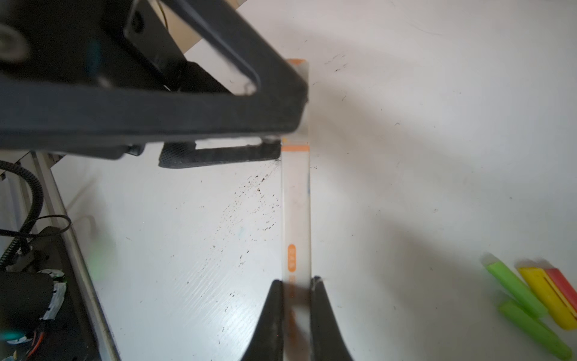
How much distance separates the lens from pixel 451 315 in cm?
17.2

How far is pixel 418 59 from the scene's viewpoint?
0.969 feet

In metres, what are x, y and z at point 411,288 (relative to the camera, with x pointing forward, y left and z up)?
(0.186, -0.106, -0.097)

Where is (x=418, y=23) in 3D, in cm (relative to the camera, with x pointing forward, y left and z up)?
(32.6, -19.7, 22.9)

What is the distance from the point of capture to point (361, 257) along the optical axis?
0.20 meters

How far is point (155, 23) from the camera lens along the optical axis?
3.82 inches

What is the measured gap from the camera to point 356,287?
0.20 m

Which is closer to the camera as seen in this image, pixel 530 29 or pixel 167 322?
pixel 167 322

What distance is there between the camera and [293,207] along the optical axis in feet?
0.30

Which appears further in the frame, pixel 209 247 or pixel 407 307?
pixel 209 247

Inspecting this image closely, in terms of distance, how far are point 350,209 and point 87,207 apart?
0.39 m

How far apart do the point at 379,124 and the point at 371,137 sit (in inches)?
0.89

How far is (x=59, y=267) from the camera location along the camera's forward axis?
259 mm

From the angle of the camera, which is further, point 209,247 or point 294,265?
point 209,247

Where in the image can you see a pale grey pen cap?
[303, 73]

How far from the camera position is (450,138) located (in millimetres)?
237

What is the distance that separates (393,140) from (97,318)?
40.0 cm

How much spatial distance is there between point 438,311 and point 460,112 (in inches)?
8.35
